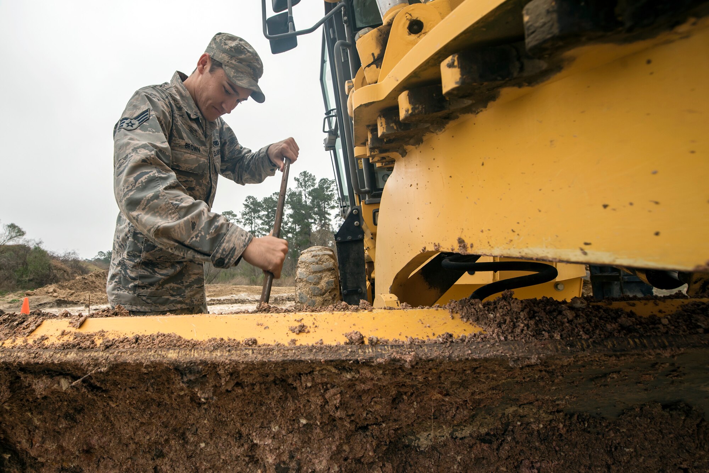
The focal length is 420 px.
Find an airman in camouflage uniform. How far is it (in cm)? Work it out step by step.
Location: (187, 184)
Opposite edges: (155, 312), (223, 33)
Apparent size = sqrt((223 - 155)^2 + (312 - 33)^2) = 287 px
Physical size ≈ 79.3 cm
Depth = focal length * physical size / apparent size = 420 * 79.3 / 287 = 116.0 cm
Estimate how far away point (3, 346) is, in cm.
73.0
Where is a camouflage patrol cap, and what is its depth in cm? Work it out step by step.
Location: (238, 61)
Opposite edges: (215, 34), (265, 99)
Apparent size = sqrt((265 - 215)^2 + (99 - 34)^2) = 82 px
Physical size ≈ 24.4 cm
Depth = focal length * physical size / apparent size = 420 * 24.4 / 82 = 125.0 cm
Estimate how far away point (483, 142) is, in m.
0.62
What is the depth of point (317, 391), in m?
0.71
